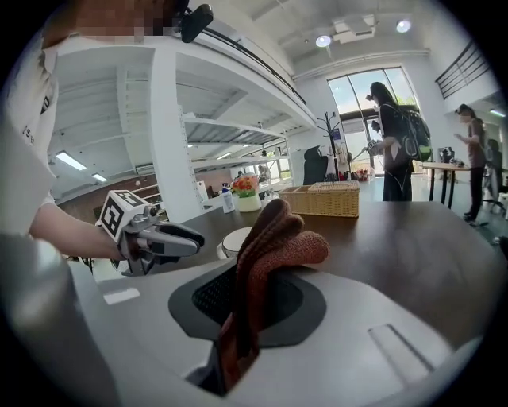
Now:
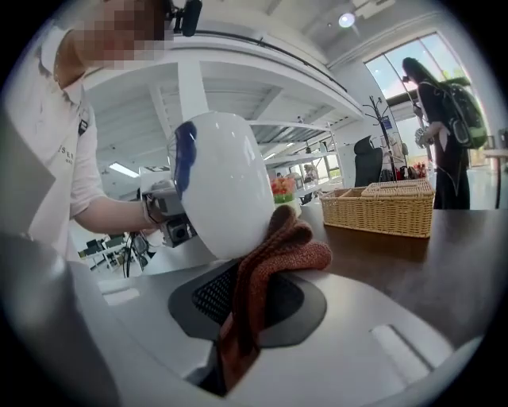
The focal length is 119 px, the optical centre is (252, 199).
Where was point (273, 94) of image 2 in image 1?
[238, 97]
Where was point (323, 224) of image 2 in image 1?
hidden
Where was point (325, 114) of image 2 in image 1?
[281, 121]
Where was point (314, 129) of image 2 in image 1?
[271, 134]
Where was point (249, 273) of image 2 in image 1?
on the gripper
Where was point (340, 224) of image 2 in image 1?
[293, 211]
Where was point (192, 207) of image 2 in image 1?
moved
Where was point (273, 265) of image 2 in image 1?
on the gripper
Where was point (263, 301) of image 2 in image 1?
on the gripper
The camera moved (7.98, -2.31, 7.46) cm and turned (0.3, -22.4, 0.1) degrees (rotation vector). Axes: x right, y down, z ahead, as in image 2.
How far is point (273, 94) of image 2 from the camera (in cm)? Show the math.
Same point in image 1: (238, 97)
Lens distortion: too large to triangulate
Estimated depth ≈ 192.7 cm
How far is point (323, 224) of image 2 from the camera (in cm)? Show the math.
Same point in image 1: hidden, so can't triangulate
Estimated depth ≈ 37.4 cm
